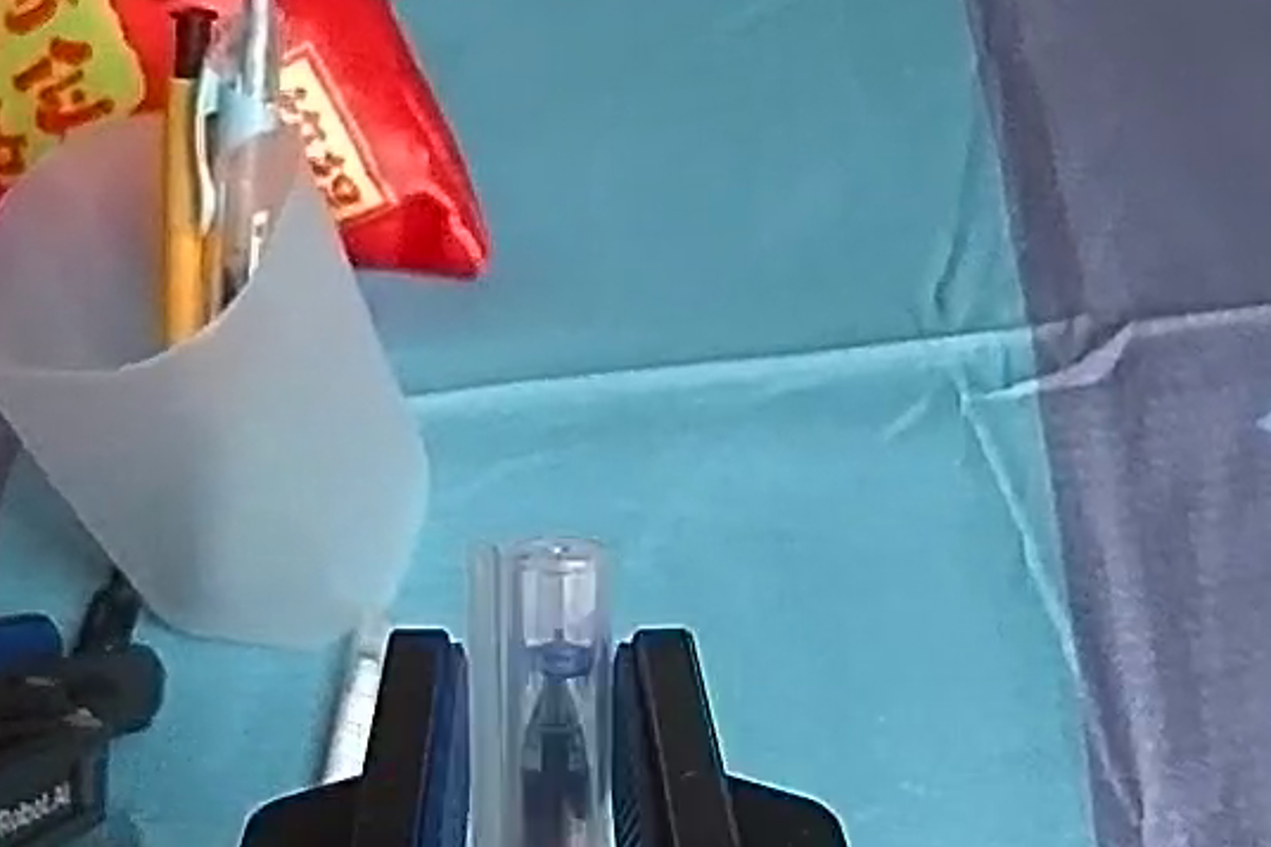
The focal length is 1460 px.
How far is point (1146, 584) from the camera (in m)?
0.267
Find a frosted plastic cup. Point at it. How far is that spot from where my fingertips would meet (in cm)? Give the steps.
Where the fingertips would meet: pixel (545, 697), depth ≈ 12.9 cm
Frosted plastic cup: pixel (252, 468), depth ≈ 26.5 cm
Forward = object depth - fingertip depth = 26.5 - 12.9 = 13.6 cm
Right of the fingertips ≈ -5.3 cm
Down from the fingertips ≈ -0.4 cm
Total distance = √(forward² + right² + down²) = √(13.6² + (-5.3)² + (-0.4)²) = 14.6 cm
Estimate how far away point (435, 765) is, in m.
0.104
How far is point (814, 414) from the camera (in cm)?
31.6
